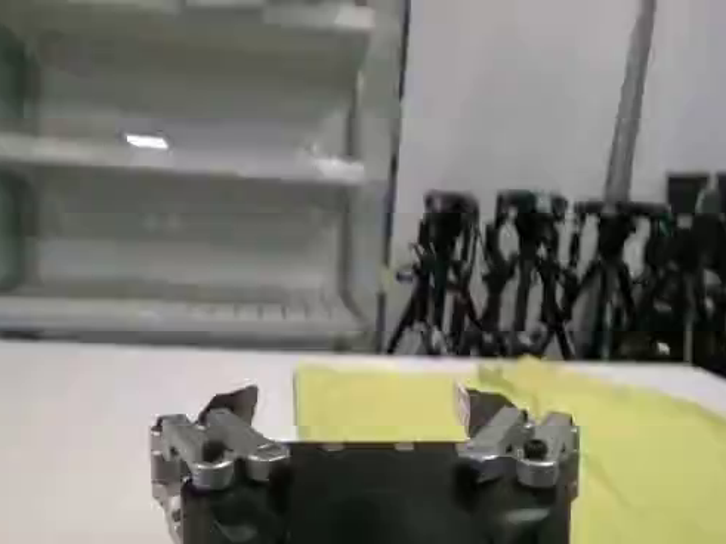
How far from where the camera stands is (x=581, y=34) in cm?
186.3

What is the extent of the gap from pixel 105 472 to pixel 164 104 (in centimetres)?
91.3

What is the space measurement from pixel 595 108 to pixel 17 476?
210.4cm

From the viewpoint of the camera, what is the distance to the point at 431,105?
5.803 ft

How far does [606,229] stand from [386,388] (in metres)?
1.206

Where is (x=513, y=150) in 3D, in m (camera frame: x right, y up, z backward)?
(0.563, 0.458, -1.881)

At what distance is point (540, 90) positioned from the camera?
6.119 ft

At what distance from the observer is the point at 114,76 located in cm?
104.2

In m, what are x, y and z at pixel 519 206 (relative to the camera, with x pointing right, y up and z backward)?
(0.452, 0.191, -1.454)

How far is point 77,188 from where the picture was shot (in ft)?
3.411

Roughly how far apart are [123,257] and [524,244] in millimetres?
1085

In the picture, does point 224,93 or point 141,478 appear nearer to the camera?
point 141,478

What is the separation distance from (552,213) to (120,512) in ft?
4.768

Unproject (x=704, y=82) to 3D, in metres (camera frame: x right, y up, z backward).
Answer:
(1.331, 0.743, -2.001)

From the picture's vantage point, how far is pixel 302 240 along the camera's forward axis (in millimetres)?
1162

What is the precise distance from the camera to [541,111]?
1881 mm

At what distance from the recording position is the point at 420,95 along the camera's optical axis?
1.752 meters

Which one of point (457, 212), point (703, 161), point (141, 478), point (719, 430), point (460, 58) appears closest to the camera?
point (141, 478)

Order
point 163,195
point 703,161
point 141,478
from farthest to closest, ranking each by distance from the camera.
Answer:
point 703,161 → point 163,195 → point 141,478

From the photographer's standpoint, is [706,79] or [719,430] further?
[706,79]

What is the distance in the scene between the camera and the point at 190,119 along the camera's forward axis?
107.6 cm

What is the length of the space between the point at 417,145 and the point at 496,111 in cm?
32.8

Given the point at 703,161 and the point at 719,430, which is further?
the point at 703,161
